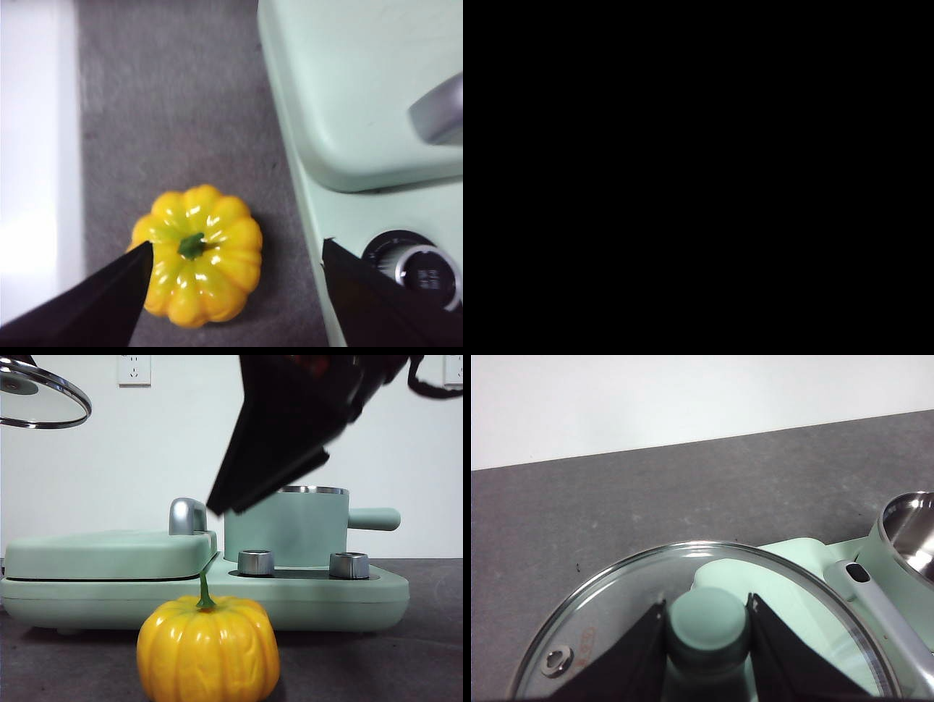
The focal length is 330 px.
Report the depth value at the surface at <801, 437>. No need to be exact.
0.73 meters
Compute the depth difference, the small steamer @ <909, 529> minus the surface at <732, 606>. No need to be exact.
0.29 meters
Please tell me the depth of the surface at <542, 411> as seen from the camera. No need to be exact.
0.58 meters
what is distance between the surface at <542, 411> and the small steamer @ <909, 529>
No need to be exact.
0.60 meters
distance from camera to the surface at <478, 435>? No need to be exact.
0.57 meters
